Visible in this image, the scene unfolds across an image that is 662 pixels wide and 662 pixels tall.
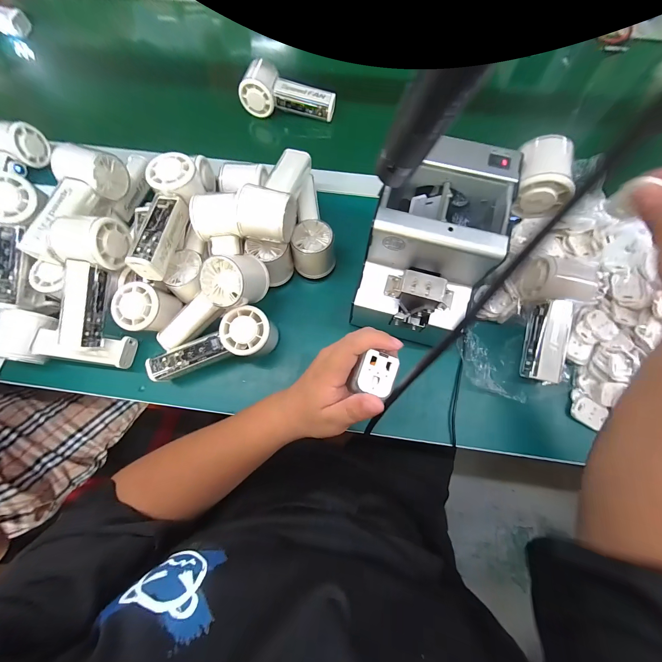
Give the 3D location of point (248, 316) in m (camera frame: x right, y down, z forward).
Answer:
(-0.094, -0.016, 0.328)

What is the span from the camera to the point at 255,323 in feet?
1.077

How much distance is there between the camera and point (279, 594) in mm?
189

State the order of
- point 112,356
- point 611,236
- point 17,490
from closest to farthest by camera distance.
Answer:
point 112,356 → point 611,236 → point 17,490

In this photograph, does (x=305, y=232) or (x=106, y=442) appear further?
(x=106, y=442)

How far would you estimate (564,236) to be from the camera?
0.418 metres

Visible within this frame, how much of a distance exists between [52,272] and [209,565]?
37.8 cm

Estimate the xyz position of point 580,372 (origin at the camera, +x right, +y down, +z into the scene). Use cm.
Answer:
(31.7, 5.3, 36.4)

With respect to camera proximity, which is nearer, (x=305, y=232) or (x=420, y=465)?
(x=305, y=232)

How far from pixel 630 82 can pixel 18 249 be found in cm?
112.6

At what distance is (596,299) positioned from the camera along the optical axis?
0.378m

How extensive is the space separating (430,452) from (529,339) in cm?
20.5

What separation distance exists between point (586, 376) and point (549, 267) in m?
0.146

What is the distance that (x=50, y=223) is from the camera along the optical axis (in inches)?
13.25

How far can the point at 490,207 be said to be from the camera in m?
0.302

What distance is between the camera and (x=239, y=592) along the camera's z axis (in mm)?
186

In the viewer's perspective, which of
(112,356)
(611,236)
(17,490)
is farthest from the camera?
(17,490)

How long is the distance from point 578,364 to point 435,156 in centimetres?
31.1

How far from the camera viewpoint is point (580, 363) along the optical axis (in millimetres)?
366

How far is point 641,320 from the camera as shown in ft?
1.162

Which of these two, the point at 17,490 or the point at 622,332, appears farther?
the point at 17,490

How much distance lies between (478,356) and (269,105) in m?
0.511

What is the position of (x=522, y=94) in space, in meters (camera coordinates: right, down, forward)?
(0.470, -0.580, 0.703)
